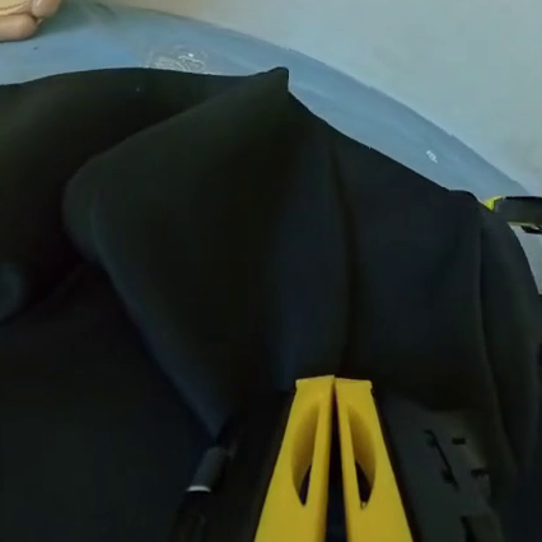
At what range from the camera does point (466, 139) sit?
2.312 feet

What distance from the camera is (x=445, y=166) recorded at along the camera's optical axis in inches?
22.47

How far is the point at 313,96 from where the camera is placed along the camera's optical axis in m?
0.488

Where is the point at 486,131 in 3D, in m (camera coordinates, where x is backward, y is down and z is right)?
(-0.684, -0.337, 0.438)

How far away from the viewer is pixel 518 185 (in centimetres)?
79.6

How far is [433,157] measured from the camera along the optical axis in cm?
56.2

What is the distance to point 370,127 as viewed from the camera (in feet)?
1.662

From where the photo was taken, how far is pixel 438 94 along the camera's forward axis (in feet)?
2.051

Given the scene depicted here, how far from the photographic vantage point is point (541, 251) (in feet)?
2.066

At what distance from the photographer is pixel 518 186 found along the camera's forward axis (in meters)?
0.785
